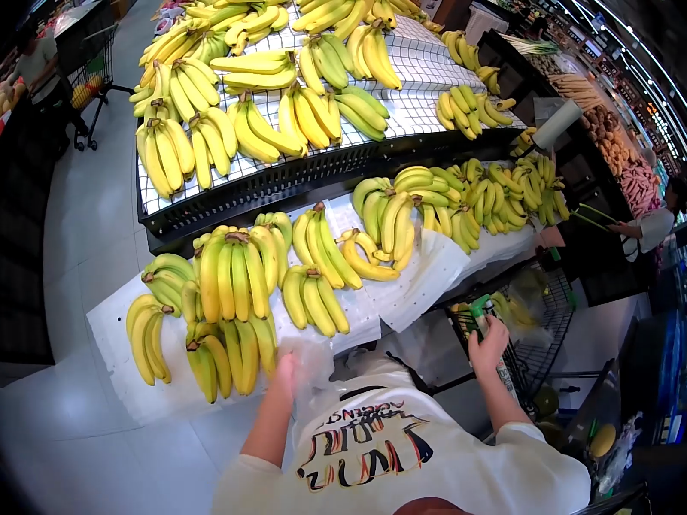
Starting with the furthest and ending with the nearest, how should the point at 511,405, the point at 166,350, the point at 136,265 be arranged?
the point at 136,265
the point at 166,350
the point at 511,405

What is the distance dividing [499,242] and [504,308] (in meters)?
0.367

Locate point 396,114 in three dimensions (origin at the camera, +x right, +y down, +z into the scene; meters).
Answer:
(0.172, -0.474, 0.772)

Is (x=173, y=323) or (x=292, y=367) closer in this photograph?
(x=292, y=367)

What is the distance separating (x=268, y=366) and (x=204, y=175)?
0.508m

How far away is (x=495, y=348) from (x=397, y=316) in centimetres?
33.3

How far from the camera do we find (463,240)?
0.909 metres

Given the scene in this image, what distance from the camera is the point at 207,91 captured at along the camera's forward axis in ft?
1.670

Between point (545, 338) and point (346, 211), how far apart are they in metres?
1.041

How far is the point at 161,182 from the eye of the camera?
486mm

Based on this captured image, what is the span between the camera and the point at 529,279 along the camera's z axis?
3.572 ft

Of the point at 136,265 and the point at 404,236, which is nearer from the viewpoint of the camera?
the point at 404,236

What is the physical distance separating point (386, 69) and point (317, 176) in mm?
397

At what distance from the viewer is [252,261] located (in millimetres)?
614

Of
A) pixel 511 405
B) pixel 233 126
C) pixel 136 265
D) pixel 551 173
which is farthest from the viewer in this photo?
pixel 136 265

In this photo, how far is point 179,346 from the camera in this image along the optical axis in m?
0.654

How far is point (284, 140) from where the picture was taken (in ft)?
1.809

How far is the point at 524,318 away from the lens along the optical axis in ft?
3.473

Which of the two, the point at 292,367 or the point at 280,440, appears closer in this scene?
the point at 280,440

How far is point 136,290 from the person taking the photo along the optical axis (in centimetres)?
68.7

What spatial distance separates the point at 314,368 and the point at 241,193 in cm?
47.3

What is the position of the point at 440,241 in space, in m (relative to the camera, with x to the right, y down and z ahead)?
(0.311, -0.051, 0.810)

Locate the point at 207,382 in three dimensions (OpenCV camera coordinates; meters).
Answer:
(-0.371, 0.336, 0.587)
